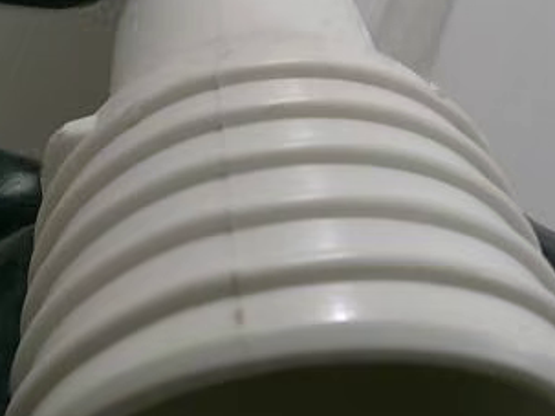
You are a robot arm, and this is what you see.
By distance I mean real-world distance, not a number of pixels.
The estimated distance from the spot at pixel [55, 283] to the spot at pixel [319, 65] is 29 mm.
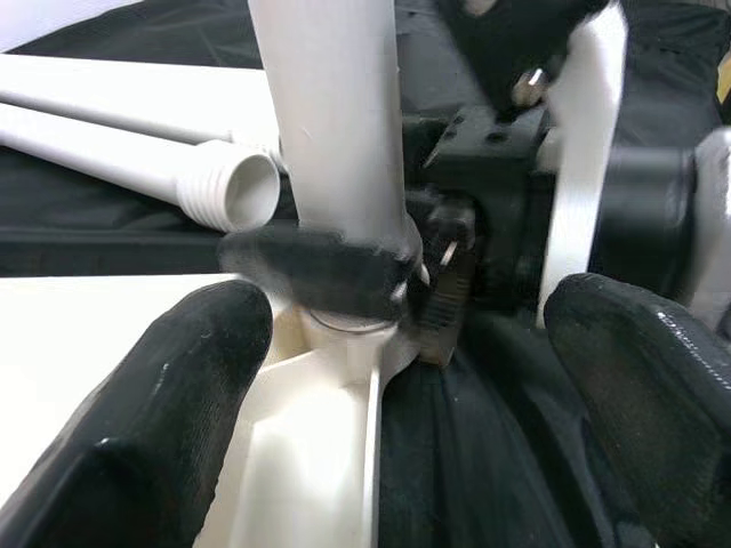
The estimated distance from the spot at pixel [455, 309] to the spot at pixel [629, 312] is 71 mm.
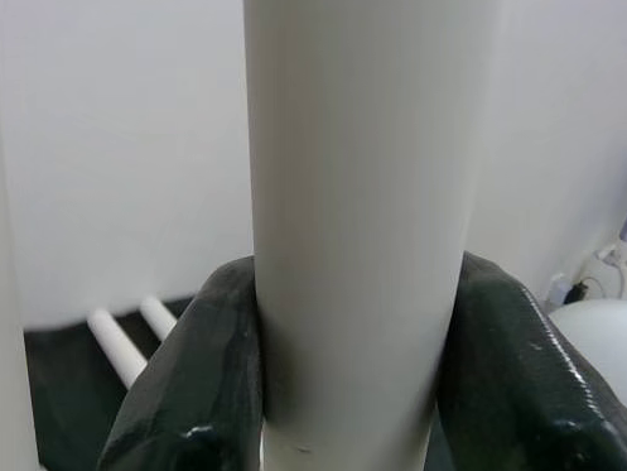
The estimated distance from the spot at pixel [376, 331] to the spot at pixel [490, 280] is 20 mm.
